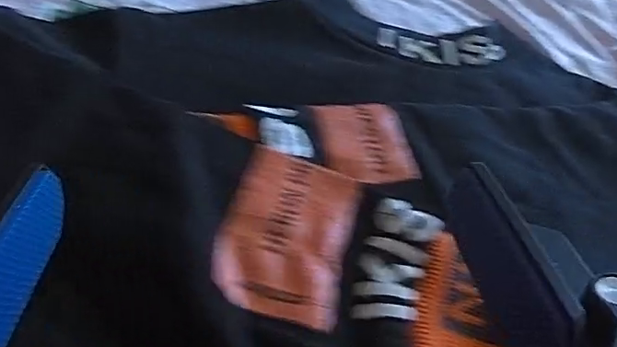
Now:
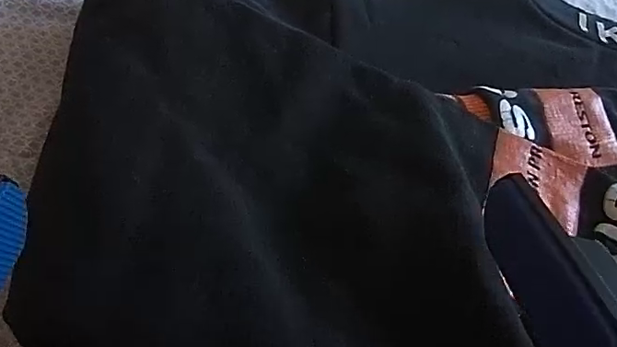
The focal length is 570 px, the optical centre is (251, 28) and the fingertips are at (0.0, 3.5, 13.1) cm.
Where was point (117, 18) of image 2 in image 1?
out of view
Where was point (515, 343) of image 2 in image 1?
out of view
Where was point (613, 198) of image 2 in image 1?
[388, 212]
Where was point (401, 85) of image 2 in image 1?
[155, 105]
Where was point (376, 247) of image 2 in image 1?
[104, 256]
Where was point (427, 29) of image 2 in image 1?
[208, 51]
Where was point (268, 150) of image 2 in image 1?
[15, 167]
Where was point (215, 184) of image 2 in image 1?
out of view
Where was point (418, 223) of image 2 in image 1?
[146, 238]
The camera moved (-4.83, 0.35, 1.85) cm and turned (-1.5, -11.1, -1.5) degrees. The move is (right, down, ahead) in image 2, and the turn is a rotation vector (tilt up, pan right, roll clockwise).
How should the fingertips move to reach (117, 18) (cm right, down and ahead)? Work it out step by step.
Same point in image 1: out of view, so can't triangulate
Estimated depth ≈ 19.9 cm
Right of the camera = (x - centre x) * depth / focal length = (117 - 251) * 19.9 / 570 = -4.7 cm
Down from the camera = (y - centre y) * depth / focal length = (18 - 28) * 19.9 / 570 = -0.3 cm
Offset = (right, down, depth) - fingertips = (-4.7, -0.3, 19.9) - (0.0, 3.5, 13.1) = (-4.7, -3.8, 6.8) cm
Would the fingertips close on that exact spot? no
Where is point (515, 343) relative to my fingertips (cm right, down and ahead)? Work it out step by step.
Same point in image 1: out of view, so can't triangulate
Estimated depth ≈ 12.3 cm
Right of the camera ≈ 7.1 cm
Down from the camera ≈ 8.4 cm
Offset = (right, down, depth) - fingertips = (7.1, 8.4, 12.3) - (0.0, 3.5, 13.1) = (7.1, 4.9, -0.8) cm
Would the fingertips close on that exact spot? no
